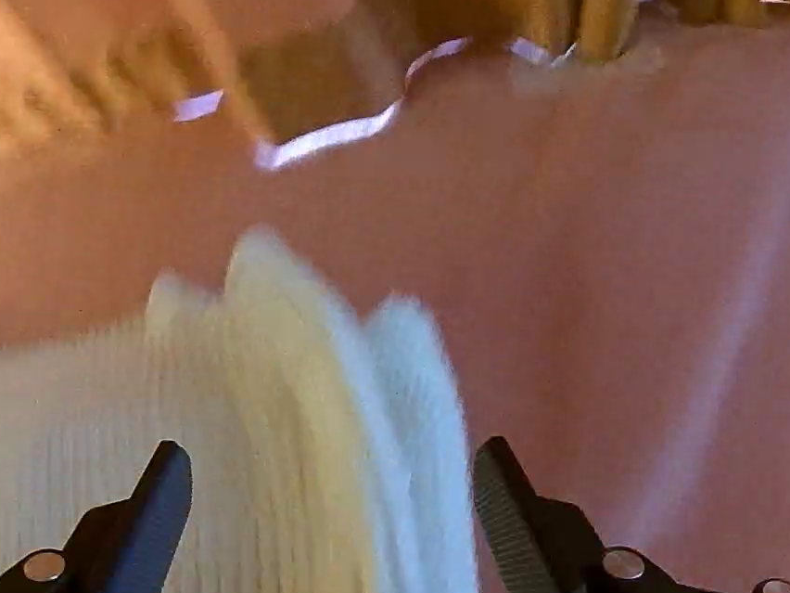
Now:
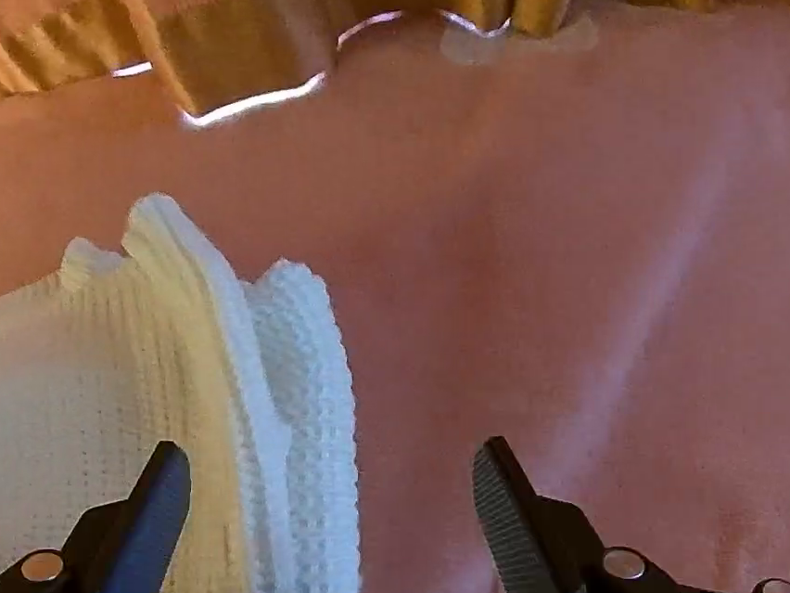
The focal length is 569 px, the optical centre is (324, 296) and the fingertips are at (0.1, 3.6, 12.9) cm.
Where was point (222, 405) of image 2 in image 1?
[342, 445]
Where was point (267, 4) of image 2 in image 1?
[340, 34]
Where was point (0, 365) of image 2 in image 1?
[82, 404]
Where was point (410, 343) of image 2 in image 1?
[505, 374]
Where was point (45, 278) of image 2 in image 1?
[131, 317]
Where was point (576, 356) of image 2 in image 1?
[663, 379]
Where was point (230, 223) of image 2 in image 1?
[320, 257]
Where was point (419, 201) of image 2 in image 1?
[504, 230]
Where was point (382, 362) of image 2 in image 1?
[477, 393]
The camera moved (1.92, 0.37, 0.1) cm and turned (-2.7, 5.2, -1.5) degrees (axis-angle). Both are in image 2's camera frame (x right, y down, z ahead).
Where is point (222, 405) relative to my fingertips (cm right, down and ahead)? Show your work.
Same point in image 1: (342, 445)
Lens distortion: small
Without the rotation = (342, 445) rotated by (2.7, -5.2, 1.5) degrees = (287, 417)
Shift in x = 287 − 222 = 65 px
Pixels from centre = 287 − 324 = -37 px
Depth = (focal length × move right − pixels from centre × move ahead) ÷ shift = (569 × 1.92 − (-37) × 0.1) ÷ 65 = (1092.48 − (-3.7)) ÷ 65 = 1096.18 ÷ 65 = 16.9 cm
Right of the camera = (x − centre x) × depth ÷ focal length = (222 − 324) × 16.9 ÷ 569 = -3.0 cm
Down from the camera = (y − centre y) × depth ÷ focal length = (405 − 296) × 16.9 ÷ 569 = 3.2 cm
Offset = (right, down, depth) − fingertips = (-3.0, 3.2, 16.9) − (0.1, 3.6, 12.9) = (-3.1, -0.4, 4.0) cm
If I closed now, would that point be between the fingertips? no
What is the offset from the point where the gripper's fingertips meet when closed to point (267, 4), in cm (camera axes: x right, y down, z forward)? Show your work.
Same point in image 1: (340, 34)
Lens distortion: too large to triangulate
Depth ≈ 29.9 cm
Right of the camera ≈ -3.3 cm
Down from the camera ≈ -17.0 cm
Offset = (right, down, depth) − fingertips = (-3.3, -17.0, 29.9) − (0.1, 3.6, 12.9) = (-3.4, -20.6, 17.0) cm
If I closed now, would that point be between the fingertips? no
